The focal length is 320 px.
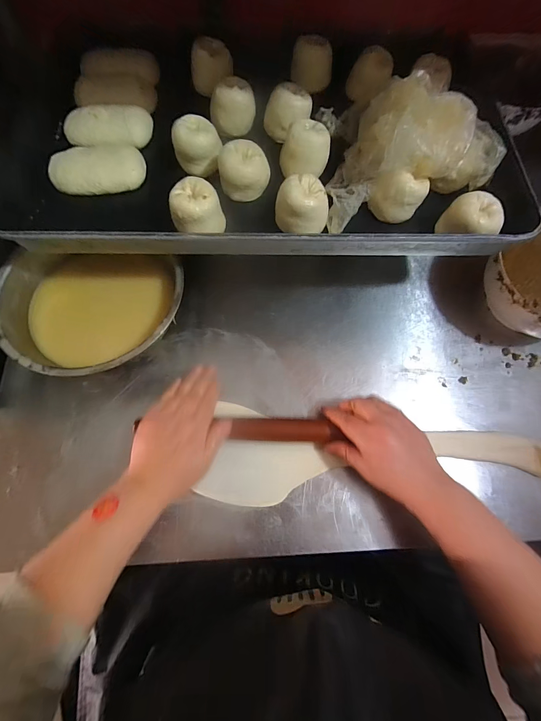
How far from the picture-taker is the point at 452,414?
42.6 centimetres

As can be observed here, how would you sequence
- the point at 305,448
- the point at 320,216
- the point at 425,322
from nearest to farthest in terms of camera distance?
the point at 320,216 → the point at 305,448 → the point at 425,322

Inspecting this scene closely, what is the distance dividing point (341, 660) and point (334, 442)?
202 mm

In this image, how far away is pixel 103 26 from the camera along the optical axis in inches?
20.66

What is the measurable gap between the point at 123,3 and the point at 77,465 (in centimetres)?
70.3

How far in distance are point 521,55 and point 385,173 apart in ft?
1.783

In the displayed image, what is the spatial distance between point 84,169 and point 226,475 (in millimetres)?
400

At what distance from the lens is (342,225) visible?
1.265 ft

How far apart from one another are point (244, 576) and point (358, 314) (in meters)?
0.374

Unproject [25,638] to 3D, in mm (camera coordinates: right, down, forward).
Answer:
(-186, 211, 243)

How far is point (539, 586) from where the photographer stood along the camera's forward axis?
258 millimetres

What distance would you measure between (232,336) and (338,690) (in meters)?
0.363

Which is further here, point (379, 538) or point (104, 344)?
point (104, 344)

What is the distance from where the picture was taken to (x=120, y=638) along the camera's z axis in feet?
1.196

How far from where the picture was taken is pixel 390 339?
1.509 feet

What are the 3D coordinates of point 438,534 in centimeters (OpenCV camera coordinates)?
(15.9, 16.5, 30.3)

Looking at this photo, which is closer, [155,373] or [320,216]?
[320,216]

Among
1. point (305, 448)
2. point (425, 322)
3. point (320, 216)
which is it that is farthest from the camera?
point (425, 322)

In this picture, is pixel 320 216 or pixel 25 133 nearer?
pixel 320 216

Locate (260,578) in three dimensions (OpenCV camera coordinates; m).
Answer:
(-0.012, 0.255, 0.375)

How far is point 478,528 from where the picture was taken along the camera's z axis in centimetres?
28.5

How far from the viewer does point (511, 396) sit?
0.441 m

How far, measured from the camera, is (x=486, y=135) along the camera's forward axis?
37.0 cm
